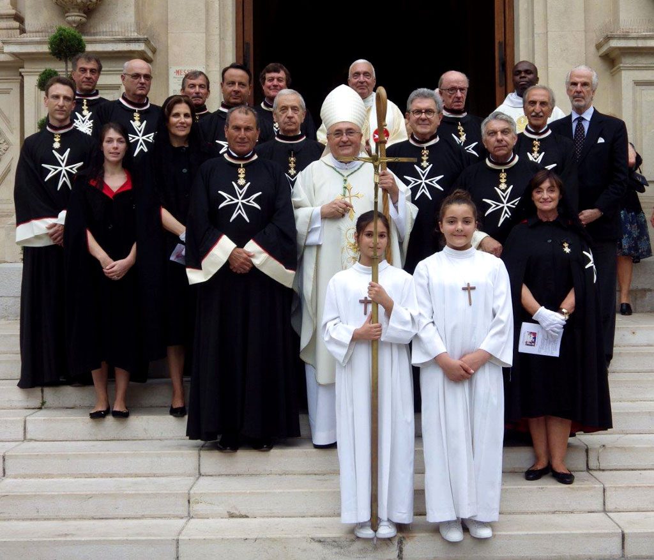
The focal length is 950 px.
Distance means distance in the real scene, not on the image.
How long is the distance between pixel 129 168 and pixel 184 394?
153 cm

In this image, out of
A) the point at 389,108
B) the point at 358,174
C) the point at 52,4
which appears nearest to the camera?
the point at 358,174

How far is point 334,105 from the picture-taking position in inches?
231

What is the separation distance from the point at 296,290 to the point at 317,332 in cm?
31

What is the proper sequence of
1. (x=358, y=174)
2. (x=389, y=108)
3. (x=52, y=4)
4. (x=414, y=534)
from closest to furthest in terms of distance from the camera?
(x=414, y=534) < (x=358, y=174) < (x=389, y=108) < (x=52, y=4)

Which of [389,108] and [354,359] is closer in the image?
[354,359]

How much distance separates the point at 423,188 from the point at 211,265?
1576mm

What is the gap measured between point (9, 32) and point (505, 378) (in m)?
6.13

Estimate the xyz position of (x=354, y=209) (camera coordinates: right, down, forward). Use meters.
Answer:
(0.18, -0.45, 6.05)

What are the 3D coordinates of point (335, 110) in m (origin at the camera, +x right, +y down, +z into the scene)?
(0.05, -1.05, 5.86)

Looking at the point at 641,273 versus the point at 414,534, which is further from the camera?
the point at 641,273

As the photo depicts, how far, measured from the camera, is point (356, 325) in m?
5.11

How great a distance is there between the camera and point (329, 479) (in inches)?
220

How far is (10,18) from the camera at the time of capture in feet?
29.8

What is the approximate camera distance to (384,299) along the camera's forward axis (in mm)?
4930

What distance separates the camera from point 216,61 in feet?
29.5

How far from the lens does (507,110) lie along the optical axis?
760 centimetres

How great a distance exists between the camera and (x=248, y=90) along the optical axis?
7.19 meters

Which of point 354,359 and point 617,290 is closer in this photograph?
point 354,359

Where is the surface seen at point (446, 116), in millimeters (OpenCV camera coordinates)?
(880, -1208, 6996)

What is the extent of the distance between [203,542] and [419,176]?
2784mm

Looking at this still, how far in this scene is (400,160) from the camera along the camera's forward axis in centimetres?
492

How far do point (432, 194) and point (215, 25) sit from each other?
12.2 ft
